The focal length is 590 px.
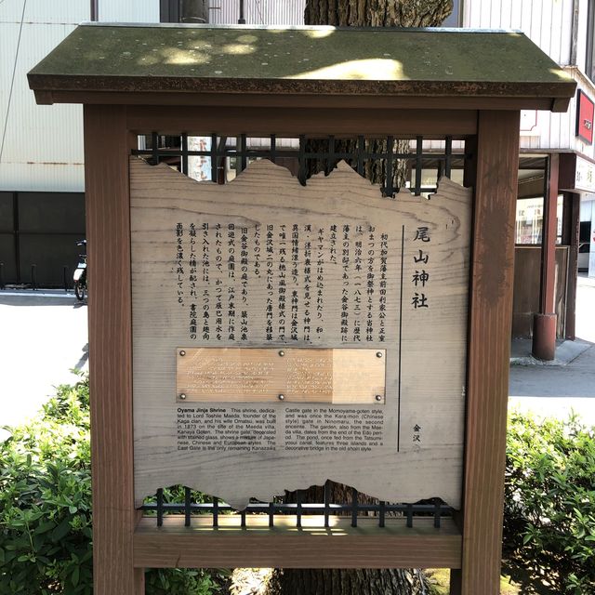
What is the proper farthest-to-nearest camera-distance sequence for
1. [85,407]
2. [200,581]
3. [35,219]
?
[35,219] > [85,407] > [200,581]

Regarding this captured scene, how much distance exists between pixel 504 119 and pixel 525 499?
214 centimetres

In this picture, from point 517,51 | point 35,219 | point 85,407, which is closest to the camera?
point 517,51

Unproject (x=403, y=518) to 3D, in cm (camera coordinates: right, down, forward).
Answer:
(43, 89, 238)

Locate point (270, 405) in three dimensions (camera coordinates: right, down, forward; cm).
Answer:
(-10, 41, 220)

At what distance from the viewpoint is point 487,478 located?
86.9 inches

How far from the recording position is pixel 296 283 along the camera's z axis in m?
2.18

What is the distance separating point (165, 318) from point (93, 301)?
267 mm

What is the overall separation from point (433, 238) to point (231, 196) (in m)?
0.76

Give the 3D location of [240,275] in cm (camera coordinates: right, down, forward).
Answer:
(-21, -8, 218)

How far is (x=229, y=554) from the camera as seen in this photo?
7.30ft

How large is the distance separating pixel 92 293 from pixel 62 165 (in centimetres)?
1664

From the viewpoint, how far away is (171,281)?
218 cm

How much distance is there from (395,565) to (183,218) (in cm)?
154

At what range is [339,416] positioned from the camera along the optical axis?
7.25 ft

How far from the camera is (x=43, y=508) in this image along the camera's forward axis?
2678 mm

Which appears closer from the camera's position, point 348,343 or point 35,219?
point 348,343

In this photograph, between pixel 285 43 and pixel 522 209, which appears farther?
pixel 522 209

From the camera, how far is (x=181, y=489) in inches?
125

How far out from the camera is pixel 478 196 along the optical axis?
7.02ft

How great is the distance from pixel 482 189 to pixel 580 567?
2.18 m

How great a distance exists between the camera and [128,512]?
221cm

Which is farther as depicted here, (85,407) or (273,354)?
(85,407)
